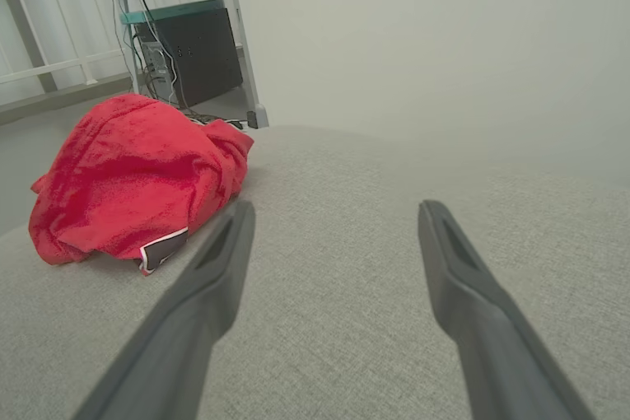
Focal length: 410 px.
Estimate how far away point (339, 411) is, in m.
0.195
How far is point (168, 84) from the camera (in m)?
1.984
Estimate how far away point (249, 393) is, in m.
0.212
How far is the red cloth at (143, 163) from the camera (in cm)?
35.9
